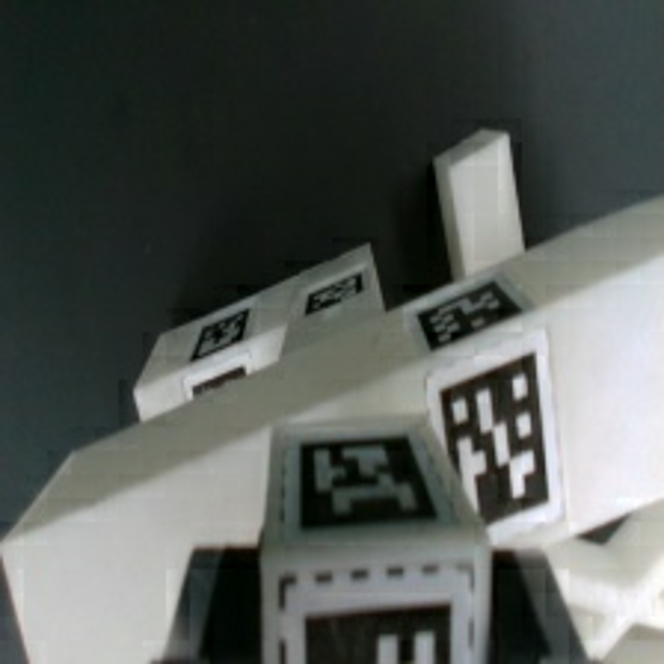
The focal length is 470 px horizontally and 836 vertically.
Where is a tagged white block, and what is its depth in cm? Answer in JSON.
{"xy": [478, 200], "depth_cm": 16.2}
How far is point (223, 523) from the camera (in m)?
0.10
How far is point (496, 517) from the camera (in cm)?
10.4
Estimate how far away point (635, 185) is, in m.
0.19
